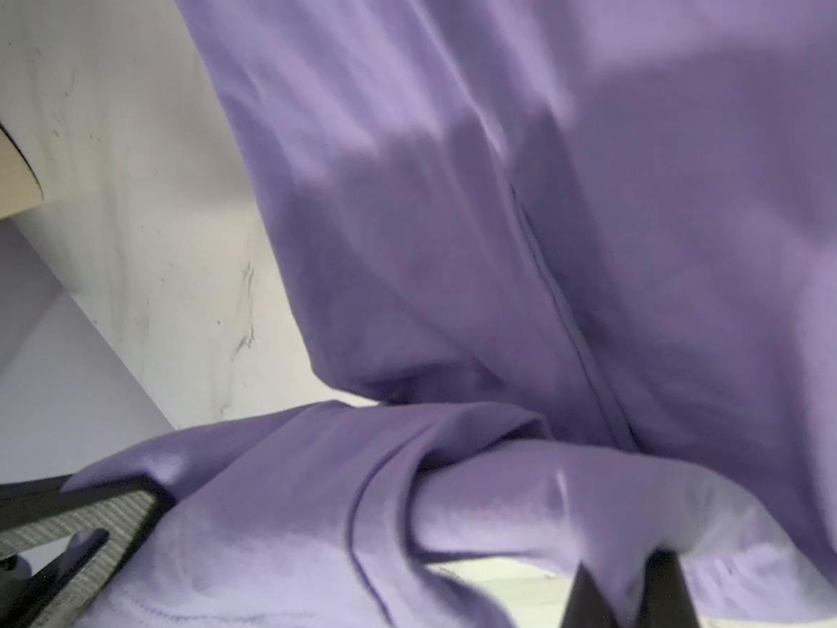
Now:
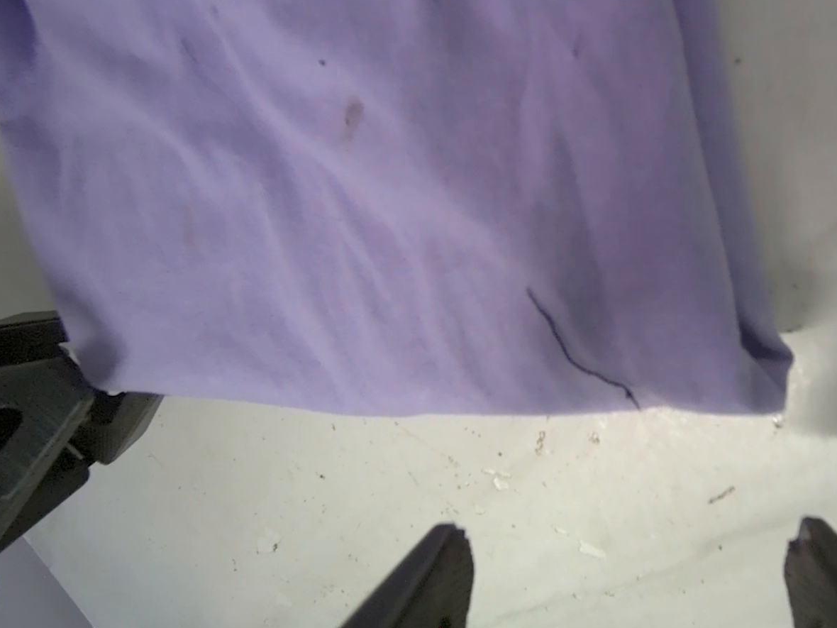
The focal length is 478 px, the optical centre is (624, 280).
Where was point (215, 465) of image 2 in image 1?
hidden
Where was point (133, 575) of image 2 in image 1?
hidden
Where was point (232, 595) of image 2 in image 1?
hidden
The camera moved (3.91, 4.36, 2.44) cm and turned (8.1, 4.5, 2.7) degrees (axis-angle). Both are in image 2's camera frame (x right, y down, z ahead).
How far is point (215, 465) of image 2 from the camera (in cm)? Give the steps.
Same point in image 1: hidden, so can't triangulate
Estimated depth ≈ 25.1 cm
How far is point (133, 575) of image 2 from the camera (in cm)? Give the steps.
Same point in image 1: hidden, so can't triangulate
Estimated depth ≈ 39.4 cm
